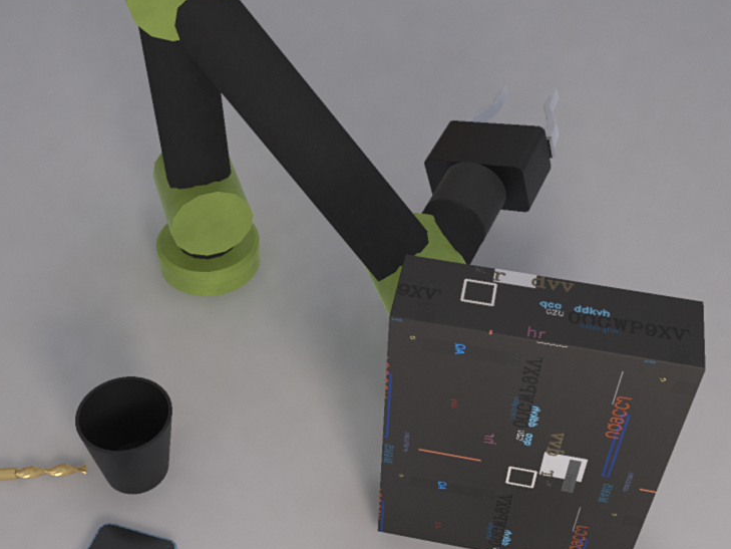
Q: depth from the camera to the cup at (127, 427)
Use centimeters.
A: 91.3cm
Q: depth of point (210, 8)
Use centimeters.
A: 82.4cm
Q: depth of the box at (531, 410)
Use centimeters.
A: 71.6cm
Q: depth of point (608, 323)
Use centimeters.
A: 67.7cm
